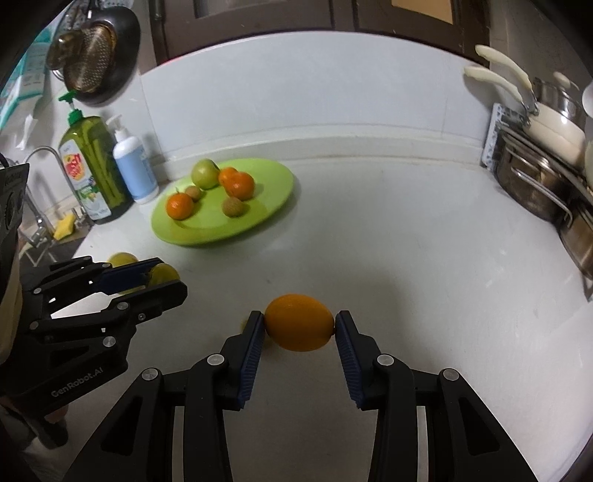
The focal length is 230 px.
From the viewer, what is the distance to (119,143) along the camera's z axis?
27.4 cm

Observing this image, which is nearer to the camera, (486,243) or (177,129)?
(486,243)

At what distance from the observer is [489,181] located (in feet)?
1.106

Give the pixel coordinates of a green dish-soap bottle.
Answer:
(93, 167)

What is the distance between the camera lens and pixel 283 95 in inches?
12.85

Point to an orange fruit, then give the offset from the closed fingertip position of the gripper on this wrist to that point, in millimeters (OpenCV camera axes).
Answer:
[300, 323], offset (-1, -3, -20)

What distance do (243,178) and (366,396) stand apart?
0.291 m

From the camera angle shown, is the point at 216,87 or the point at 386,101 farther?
the point at 386,101

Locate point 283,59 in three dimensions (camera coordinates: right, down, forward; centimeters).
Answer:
(-2.7, -32.5, 27.5)

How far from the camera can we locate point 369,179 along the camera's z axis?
1.110ft

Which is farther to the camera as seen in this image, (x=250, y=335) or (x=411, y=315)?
(x=411, y=315)

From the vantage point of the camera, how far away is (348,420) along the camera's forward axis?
0.414 feet

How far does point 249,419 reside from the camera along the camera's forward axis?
131 millimetres

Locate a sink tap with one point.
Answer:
(40,221)

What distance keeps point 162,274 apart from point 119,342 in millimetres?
71

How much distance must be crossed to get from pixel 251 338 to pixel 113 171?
440 mm

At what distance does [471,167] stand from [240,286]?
20.69 inches

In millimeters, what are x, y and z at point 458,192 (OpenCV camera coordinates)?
(268, -106, 308)

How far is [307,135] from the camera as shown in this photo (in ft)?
1.236

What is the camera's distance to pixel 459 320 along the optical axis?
0.544 feet
